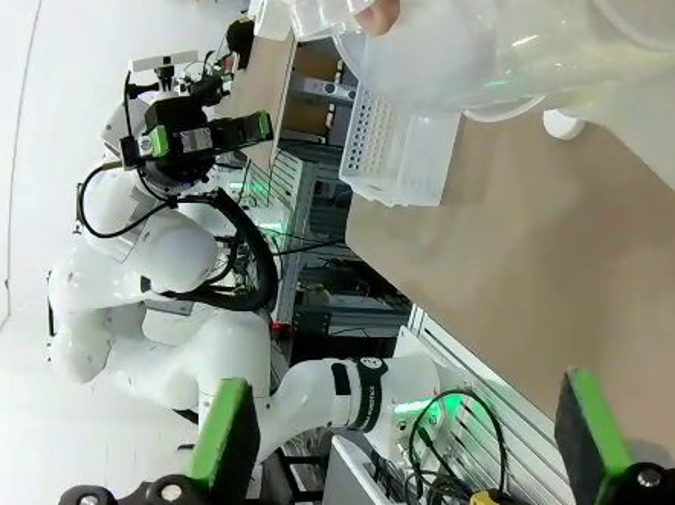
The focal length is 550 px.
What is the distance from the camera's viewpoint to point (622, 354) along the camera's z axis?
418 mm

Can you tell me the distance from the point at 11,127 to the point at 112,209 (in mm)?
4299

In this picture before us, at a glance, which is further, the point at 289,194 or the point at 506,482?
the point at 289,194

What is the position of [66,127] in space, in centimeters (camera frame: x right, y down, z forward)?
(-226.8, -101.5, 414.8)

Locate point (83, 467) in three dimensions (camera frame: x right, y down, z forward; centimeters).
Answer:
(-162.0, 134.8, 305.9)

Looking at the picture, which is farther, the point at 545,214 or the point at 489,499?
the point at 489,499

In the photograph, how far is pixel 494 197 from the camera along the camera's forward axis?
24.06 inches

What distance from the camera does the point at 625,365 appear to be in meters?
0.413

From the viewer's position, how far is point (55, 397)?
364.6cm

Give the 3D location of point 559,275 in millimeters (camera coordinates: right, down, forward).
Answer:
(212, 23, 501)

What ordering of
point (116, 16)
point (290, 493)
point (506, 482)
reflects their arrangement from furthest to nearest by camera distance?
point (116, 16) > point (290, 493) > point (506, 482)

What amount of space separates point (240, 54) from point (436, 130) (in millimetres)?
1806

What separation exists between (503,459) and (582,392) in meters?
0.683

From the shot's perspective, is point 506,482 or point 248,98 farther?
point 248,98

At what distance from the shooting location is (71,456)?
10.226 ft

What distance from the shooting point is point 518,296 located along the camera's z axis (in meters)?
0.555

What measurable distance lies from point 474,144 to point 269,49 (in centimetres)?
147.5

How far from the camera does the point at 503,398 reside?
763 mm

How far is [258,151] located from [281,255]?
1.199ft

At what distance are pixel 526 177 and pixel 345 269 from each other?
1.693 m

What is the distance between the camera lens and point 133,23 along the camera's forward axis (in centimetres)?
405.0

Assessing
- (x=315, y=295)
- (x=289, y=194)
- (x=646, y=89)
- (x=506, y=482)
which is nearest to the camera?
(x=646, y=89)

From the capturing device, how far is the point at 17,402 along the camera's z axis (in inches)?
135.69
